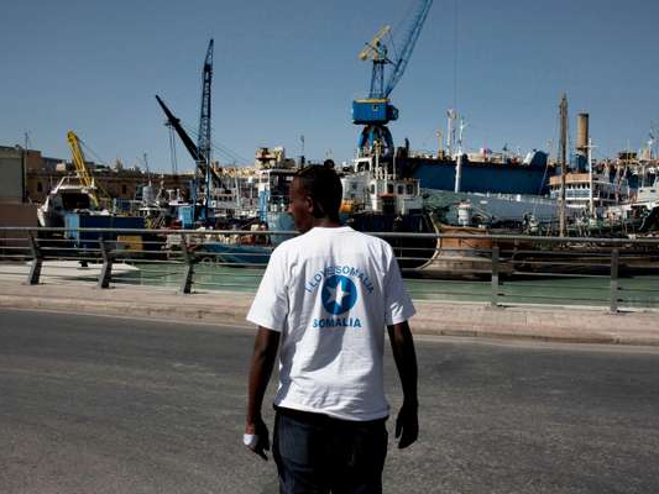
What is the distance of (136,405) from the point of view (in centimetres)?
586

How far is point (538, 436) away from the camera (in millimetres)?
5099

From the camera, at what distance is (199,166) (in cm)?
7336

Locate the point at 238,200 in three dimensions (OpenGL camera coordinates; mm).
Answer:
(-9151, 4639, -67554)

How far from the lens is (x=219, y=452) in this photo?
4.73 m

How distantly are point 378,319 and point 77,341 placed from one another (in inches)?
282

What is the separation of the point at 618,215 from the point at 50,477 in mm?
57389

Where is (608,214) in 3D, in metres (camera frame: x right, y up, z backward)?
(23.15, 2.71, -55.96)

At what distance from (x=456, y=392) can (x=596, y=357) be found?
260 centimetres

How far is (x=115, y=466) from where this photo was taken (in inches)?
177

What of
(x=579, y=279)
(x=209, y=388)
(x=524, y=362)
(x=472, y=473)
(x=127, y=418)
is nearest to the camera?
(x=472, y=473)

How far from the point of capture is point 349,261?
268 cm

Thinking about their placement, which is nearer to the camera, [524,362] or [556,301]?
[524,362]

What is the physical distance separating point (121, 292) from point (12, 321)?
3.00 metres

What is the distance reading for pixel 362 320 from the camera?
270 centimetres

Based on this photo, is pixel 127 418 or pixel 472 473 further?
pixel 127 418

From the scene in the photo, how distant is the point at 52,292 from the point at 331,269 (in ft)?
40.3

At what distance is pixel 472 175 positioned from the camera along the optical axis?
3086 inches

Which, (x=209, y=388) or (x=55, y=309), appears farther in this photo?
(x=55, y=309)

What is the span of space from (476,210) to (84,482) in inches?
1957

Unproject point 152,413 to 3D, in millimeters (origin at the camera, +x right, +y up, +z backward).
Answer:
(-1478, -1390, -5643)

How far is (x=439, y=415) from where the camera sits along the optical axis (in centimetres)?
564

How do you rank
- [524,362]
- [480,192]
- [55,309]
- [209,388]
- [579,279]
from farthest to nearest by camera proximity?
[480,192] > [579,279] > [55,309] > [524,362] > [209,388]
